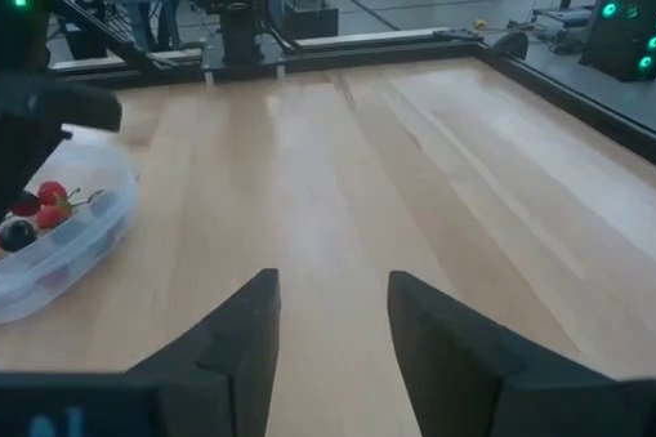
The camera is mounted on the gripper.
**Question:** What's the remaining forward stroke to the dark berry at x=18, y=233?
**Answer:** 0.167 metres

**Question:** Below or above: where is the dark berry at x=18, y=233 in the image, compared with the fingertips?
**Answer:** above

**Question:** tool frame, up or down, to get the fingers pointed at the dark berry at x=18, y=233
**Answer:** down

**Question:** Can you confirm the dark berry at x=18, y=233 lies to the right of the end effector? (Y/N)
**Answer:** N

